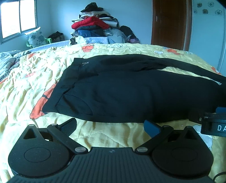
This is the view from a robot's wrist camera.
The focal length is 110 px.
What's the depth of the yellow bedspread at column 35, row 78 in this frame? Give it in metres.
Roughly 0.325 meters
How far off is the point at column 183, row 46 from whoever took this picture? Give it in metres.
Roughly 1.945 meters
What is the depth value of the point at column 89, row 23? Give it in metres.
Roughly 1.495 meters
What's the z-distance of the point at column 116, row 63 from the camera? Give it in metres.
Roughly 0.351 meters
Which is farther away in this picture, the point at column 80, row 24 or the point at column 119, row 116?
The point at column 80, row 24
